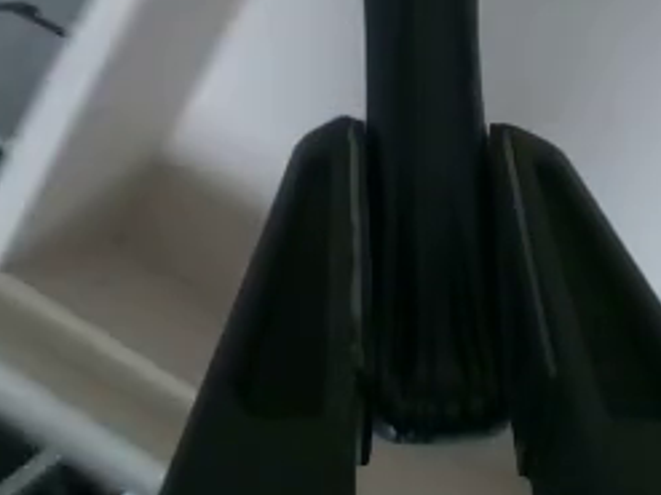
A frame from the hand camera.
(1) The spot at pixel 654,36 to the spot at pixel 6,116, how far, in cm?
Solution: Close to 48.2 centimetres.
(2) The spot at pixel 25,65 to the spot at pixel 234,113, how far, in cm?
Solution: Close to 26.8 centimetres.
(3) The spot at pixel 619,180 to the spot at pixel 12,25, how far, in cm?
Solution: Close to 46.1 centimetres.
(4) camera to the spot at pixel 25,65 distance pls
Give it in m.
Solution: 0.660 metres.
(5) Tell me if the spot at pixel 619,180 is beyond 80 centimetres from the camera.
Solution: no
